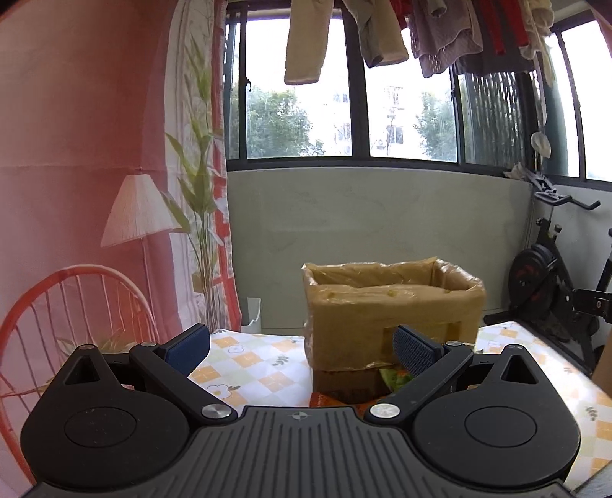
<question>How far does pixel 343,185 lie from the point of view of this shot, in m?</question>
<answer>1.600 m.</answer>
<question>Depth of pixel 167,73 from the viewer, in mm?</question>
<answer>Roughly 507 mm from the viewpoint.</answer>
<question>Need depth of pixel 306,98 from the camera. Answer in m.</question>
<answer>1.620 m, roughly.</answer>
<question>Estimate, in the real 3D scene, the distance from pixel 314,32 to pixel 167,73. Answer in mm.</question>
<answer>Straight line: 997 mm.</answer>
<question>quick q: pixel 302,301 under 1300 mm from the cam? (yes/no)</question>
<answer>no</answer>
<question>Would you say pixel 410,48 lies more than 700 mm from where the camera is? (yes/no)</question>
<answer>yes</answer>
